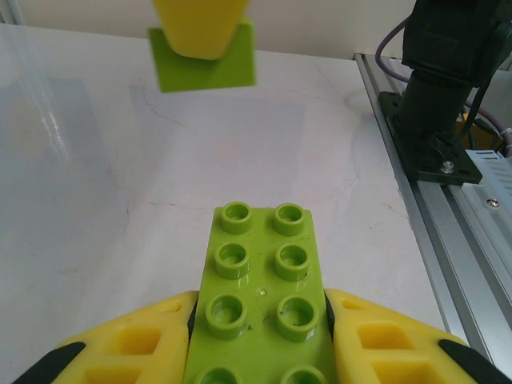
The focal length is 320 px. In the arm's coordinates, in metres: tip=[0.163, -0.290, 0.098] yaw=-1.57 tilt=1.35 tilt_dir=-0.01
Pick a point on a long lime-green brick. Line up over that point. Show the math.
Long lime-green brick: pixel (260, 273)
Going straight down, the gripper lands at: (261, 308)
Offset right in the image ≈ -0.001 m
Offset up in the image ≈ 0.000 m
Image right, in the arm's axes = (cos(yaw), sin(yaw)) = (cos(-1.57), sin(-1.57)) = (0.001, -1.000)
Image up, in the arm's axes = (-sin(yaw), cos(yaw)) = (1.000, 0.001)
Move = offset right × image right + offset up × image up = -0.001 × (0.001, -1.000) + 0.000 × (1.000, 0.001) = (0.000, 0.001) m
Target = tip + move = (0.163, -0.290) + (0.000, 0.001) = (0.163, -0.289) m
Distance to move = √(0.000² + 0.001²) = 0.001 m
Lined up before moving (within 0.02 m)? 0.001 < 0.02, so yes
